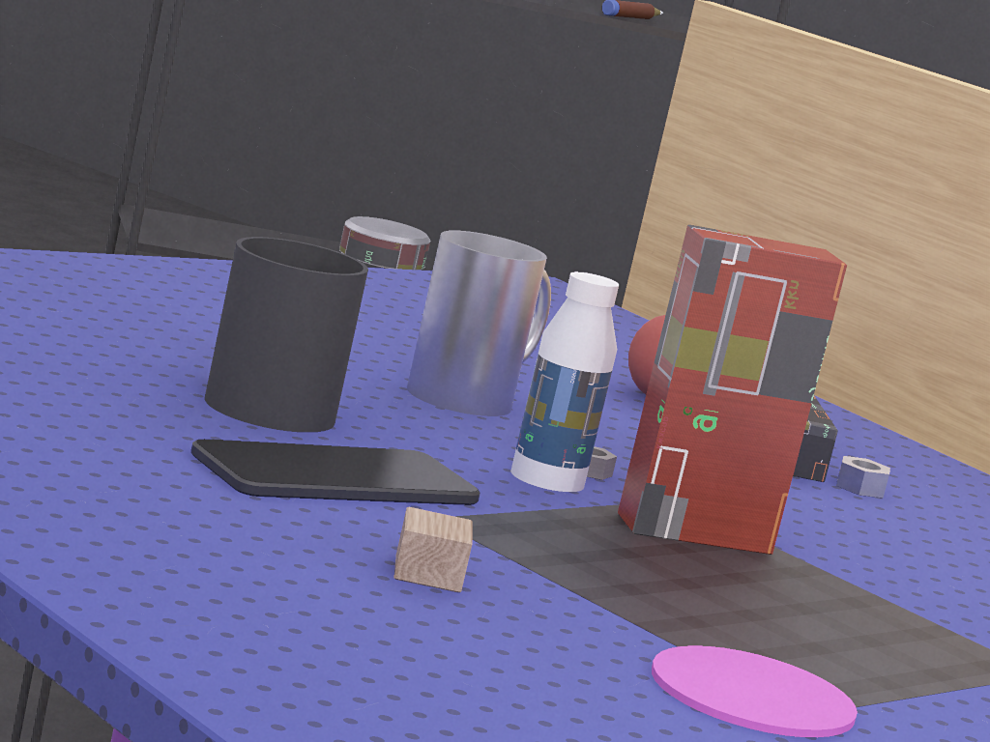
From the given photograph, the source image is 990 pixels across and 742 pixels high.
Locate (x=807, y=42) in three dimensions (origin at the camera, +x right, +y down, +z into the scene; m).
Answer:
(0.255, -0.267, 2.210)

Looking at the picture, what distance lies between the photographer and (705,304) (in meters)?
1.557

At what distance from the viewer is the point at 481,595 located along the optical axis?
1.414 m

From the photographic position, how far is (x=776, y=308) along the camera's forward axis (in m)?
1.567

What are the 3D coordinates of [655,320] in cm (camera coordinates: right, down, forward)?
(11.4, -3.6, 191.7)

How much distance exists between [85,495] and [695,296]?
1.212ft

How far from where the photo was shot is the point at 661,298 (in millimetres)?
2333

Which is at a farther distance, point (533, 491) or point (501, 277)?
point (501, 277)

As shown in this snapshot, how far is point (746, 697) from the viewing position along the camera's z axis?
1.338 m

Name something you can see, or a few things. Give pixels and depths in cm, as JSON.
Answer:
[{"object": "phone", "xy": [334, 472], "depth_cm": 154.4}, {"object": "box", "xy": [731, 389], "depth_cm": 157.5}]

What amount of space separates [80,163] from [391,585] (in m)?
4.584

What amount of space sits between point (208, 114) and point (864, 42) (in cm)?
149.4

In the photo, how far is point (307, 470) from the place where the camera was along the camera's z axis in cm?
153.6

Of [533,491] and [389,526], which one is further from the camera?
[533,491]

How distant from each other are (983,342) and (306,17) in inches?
141.85

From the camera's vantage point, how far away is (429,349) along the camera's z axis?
5.834ft

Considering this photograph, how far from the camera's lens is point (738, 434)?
1584mm

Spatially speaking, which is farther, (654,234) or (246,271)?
(654,234)
